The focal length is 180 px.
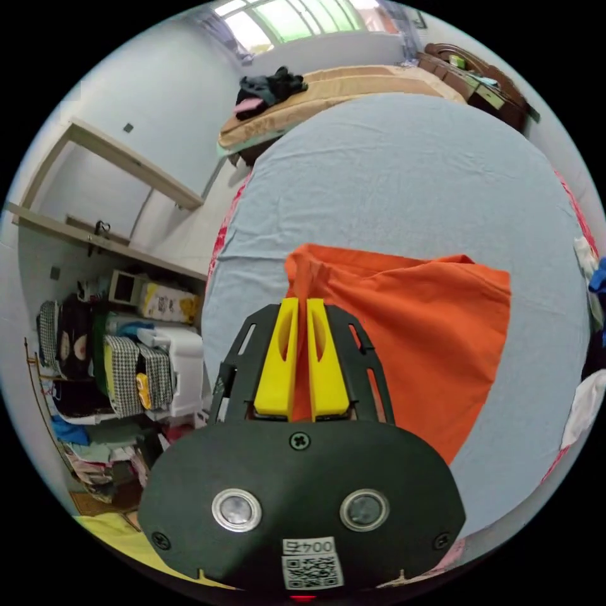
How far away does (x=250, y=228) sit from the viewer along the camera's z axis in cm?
49.0

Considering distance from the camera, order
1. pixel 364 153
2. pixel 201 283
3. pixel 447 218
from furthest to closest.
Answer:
pixel 201 283 → pixel 364 153 → pixel 447 218

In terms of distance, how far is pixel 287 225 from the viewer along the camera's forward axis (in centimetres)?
44.5

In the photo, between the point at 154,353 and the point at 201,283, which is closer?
the point at 154,353

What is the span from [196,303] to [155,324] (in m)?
0.703

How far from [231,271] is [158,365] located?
1446 mm

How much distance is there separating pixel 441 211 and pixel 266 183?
54.6 centimetres

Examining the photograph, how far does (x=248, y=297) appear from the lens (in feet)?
1.456

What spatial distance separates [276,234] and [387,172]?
1.184 feet

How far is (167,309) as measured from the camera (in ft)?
6.070

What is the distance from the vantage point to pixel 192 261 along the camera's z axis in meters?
2.325

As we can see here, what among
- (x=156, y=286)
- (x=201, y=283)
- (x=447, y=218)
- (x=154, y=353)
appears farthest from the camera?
(x=201, y=283)

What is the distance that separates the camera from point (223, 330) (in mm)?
457

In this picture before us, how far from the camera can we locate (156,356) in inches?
46.51

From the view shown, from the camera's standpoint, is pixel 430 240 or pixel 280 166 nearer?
pixel 430 240

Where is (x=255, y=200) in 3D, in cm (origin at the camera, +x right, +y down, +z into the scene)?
(-16.7, -35.5, 51.2)

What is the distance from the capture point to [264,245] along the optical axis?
45.6 centimetres

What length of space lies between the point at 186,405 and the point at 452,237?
2.258 m

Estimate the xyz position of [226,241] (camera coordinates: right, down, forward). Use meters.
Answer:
(-0.252, -0.209, 0.509)

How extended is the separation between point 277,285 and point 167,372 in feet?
5.303

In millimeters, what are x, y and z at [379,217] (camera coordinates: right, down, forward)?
(177, -211, 363)

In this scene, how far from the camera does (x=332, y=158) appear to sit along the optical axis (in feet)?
1.443

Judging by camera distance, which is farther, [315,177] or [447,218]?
[315,177]
